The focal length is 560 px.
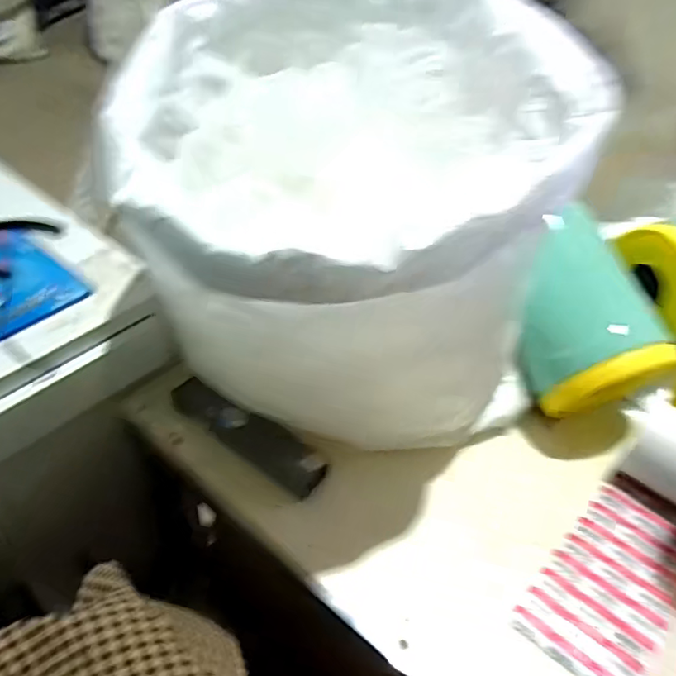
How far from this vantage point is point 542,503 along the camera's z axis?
0.60 m

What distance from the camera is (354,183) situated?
0.48m

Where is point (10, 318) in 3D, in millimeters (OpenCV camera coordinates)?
(-342, -21, 554)

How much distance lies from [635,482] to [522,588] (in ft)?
0.61

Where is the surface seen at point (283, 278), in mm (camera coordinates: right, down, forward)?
(-37, -35, 367)

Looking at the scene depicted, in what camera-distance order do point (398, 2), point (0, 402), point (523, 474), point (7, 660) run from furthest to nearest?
point (523, 474)
point (398, 2)
point (0, 402)
point (7, 660)

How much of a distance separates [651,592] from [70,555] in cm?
68.7

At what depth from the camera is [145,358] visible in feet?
2.03

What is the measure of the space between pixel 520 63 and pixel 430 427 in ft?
1.02

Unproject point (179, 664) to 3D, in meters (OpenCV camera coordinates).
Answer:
(-0.123, 0.257, 0.394)

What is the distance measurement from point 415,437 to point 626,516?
0.23 metres

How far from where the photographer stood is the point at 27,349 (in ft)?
1.73

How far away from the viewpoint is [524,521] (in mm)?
586

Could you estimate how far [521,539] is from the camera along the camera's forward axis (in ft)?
1.87

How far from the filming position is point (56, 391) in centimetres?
55.4

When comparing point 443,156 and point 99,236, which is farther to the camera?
point 99,236

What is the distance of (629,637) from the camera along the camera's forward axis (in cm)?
50.8

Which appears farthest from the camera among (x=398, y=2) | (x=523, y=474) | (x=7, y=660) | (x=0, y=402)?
(x=523, y=474)

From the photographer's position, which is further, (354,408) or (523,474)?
(523,474)

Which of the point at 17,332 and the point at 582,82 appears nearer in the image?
the point at 582,82

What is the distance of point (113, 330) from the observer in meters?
0.59

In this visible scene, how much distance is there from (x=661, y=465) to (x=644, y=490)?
0.112 ft

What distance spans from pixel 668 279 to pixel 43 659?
2.303 ft
